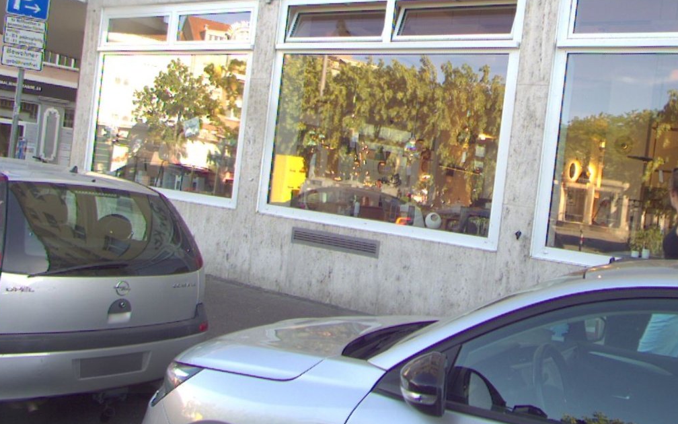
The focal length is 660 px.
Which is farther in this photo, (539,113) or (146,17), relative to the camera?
(146,17)

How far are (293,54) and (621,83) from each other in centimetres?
605

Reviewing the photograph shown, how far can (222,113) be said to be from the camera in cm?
1613

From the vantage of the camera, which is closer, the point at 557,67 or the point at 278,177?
the point at 557,67

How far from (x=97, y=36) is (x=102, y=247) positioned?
732 centimetres

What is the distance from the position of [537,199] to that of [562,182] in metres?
0.41

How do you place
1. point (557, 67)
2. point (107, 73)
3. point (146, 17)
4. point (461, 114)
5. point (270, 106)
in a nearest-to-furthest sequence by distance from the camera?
1. point (557, 67)
2. point (270, 106)
3. point (146, 17)
4. point (107, 73)
5. point (461, 114)

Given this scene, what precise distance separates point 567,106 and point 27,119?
82.4ft

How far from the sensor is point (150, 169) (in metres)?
11.5

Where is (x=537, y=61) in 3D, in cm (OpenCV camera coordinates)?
(193, -141, 626)

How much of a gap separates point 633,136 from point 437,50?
216 inches

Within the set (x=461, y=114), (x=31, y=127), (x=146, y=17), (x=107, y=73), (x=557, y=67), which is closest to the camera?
(x=557, y=67)

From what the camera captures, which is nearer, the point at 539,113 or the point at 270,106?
the point at 539,113

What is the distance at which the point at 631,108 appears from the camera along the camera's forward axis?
10.8 m

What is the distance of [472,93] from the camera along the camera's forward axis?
1253cm

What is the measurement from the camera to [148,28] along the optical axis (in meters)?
11.4

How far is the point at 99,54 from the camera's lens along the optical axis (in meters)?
10.5

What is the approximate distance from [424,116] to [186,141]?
13.0 metres

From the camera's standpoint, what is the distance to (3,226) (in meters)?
3.62

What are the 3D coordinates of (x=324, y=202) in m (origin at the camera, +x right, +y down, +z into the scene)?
(-0.18, -0.13, 9.56)

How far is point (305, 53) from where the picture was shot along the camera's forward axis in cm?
809

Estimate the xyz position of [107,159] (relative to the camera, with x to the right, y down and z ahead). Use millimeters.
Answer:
(-3563, -797, 10803)

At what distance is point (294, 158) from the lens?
8.77 m
